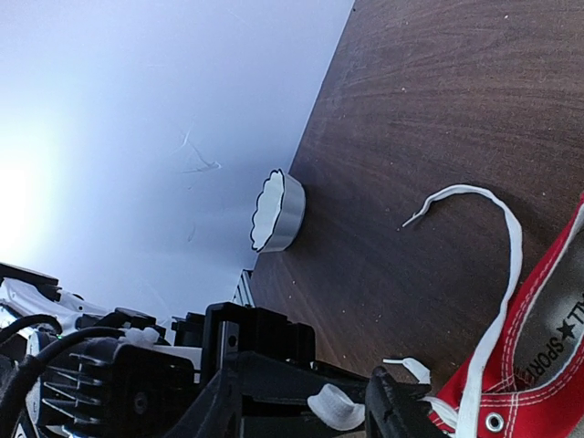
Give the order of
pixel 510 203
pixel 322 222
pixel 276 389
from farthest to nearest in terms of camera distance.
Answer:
pixel 322 222
pixel 510 203
pixel 276 389

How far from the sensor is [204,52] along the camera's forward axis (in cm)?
52.1

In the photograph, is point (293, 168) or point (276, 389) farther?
point (293, 168)

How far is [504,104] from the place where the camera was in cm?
18.4

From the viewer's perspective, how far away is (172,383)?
90 mm

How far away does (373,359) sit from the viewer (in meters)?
0.250

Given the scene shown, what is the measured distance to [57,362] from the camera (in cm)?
6.2

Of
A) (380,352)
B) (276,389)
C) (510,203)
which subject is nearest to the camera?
(276,389)

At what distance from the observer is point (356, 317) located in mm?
291

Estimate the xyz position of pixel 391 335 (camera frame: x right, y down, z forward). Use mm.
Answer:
(80, 100, 241)

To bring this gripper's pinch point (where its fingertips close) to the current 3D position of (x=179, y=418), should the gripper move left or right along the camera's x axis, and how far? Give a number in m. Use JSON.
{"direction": "left", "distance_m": 0.043}

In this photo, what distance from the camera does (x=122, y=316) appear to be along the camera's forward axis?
22.3 centimetres

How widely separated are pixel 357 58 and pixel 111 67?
0.461m

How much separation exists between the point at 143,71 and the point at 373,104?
44.0cm

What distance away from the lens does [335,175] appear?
41.3cm

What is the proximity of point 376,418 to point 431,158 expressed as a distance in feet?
0.746

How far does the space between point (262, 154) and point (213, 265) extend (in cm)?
27.8

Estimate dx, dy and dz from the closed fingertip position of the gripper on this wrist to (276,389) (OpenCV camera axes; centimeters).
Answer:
(-1.0, 1.9, 2.6)

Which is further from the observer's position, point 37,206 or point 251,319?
point 37,206

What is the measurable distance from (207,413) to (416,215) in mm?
230

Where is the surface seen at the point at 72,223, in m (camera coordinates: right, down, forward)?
(-0.507, 0.014, 0.575)

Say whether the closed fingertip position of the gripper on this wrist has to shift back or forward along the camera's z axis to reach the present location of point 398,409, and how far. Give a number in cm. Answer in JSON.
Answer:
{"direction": "back", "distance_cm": 2.8}

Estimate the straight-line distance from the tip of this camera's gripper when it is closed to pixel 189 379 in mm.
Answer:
43

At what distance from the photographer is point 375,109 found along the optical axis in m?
0.358

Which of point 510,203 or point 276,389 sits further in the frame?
point 510,203

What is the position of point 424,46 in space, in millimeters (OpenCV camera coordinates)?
(141, -187, 286)

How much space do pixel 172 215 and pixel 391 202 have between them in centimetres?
49.2
